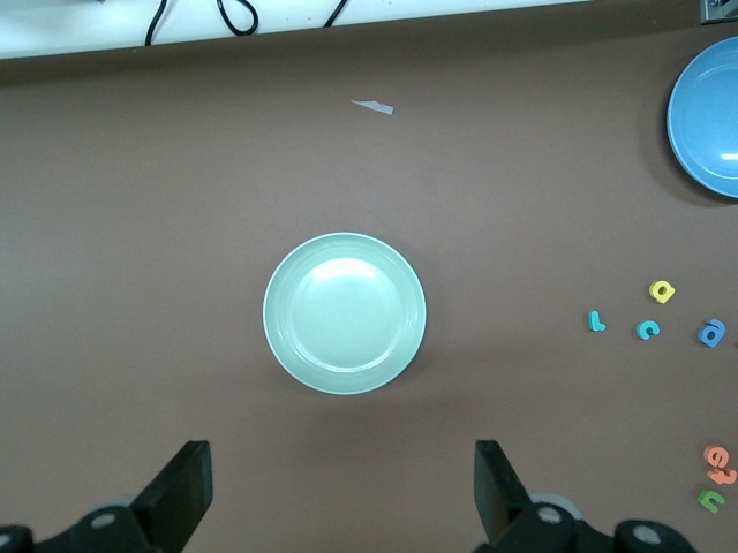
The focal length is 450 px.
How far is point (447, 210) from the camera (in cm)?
56.5
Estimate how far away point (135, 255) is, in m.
0.57
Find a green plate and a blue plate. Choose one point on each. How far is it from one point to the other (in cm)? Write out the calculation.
Green plate: at (344, 313), depth ≈ 56.4 cm
Blue plate: at (709, 114), depth ≈ 55.3 cm
Offset in the image plane ≈ 52.0 cm
Depth offset = 56.4 - 55.3 = 1.1 cm
Total distance = √(offset in the image plane² + depth offset²) = √(52.0² + 1.1²) = 52.0 cm
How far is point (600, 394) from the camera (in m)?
0.56
